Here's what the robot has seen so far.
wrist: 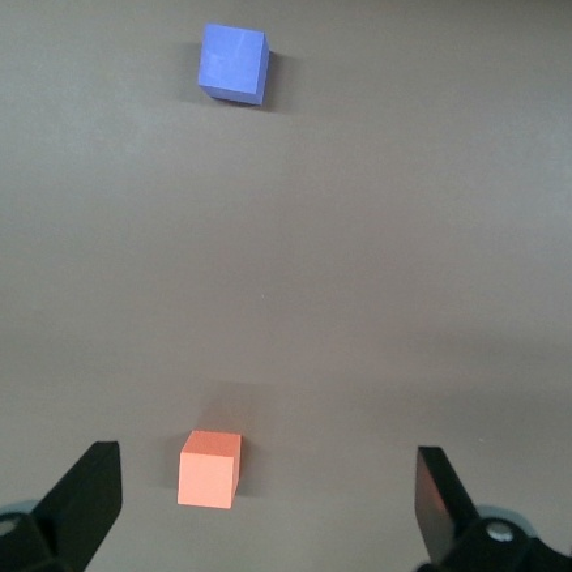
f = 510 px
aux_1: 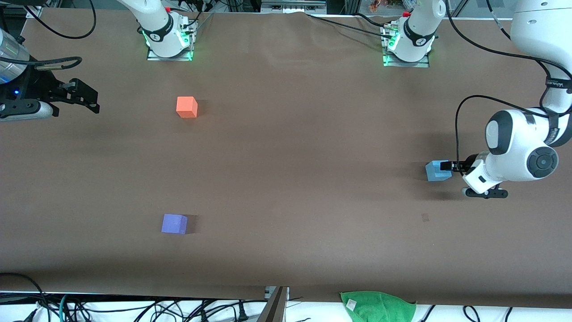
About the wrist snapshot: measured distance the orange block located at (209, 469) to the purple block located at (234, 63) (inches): 17.2
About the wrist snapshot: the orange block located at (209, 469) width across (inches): 2.7
